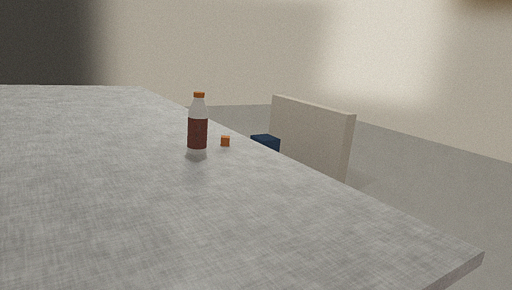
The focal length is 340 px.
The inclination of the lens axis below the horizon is 16°.
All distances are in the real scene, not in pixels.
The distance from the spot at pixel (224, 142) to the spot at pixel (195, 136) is 13.3 cm.
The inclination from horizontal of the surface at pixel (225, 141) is 90°.
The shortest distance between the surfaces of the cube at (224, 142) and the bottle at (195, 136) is 6.8 cm.
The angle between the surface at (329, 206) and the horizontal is 0°.
